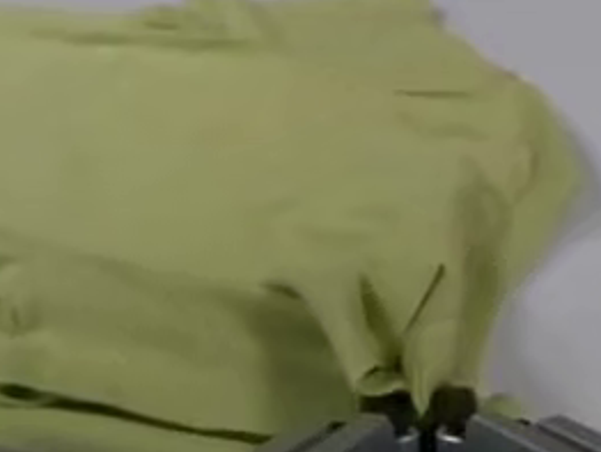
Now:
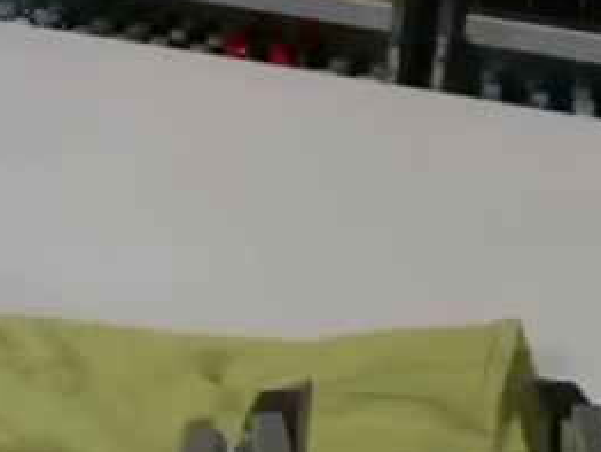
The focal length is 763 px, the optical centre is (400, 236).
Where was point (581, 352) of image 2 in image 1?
[597, 143]
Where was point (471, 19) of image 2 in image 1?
out of view
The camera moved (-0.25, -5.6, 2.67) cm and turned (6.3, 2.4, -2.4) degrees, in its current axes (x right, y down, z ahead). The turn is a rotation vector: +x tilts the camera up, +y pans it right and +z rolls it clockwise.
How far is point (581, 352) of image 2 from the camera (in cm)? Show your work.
Match in image 1: (597, 143)
Lens distortion: small
Corrected for the turn = (597, 143) rotated by (-6.3, -2.4, 2.4) degrees = (564, 235)
Parallax in y = 235 − 352 = -117 px
Pixels from centre = 235 − 236 = -1 px
Depth = (focal length × move down − pixels from centre × move ahead) / parallax = (763 × (-5.6) − (-1) × 2.67) / (-117) = (-4272.8 − (-2.67)) / (-117) = -4270.13 / (-117) = 36.5 cm
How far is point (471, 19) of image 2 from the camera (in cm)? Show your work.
Match in image 1: out of view, so can't triangulate
Depth ≈ 107.0 cm
